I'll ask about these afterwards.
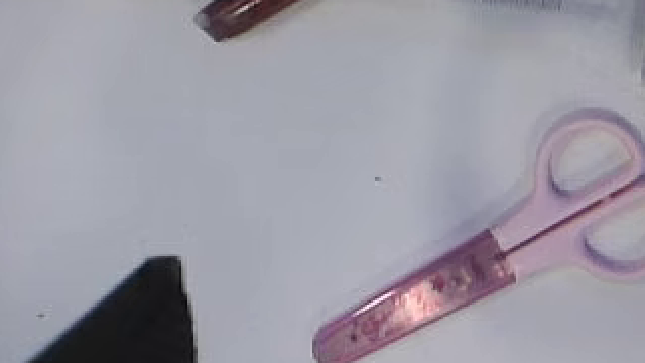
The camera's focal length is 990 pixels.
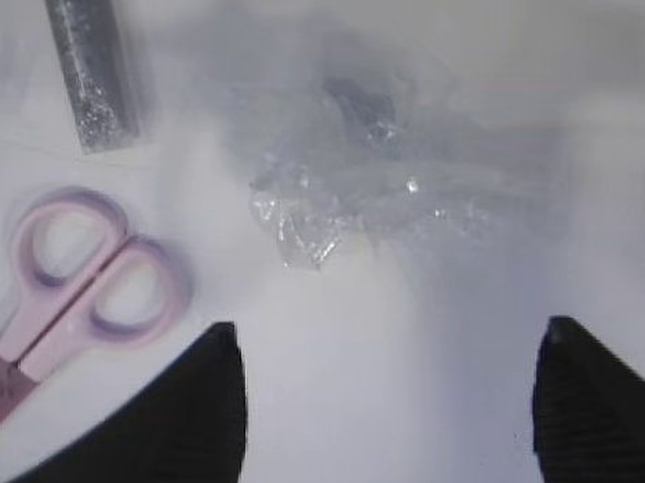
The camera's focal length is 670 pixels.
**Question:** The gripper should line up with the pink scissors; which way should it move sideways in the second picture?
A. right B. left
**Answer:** B. left

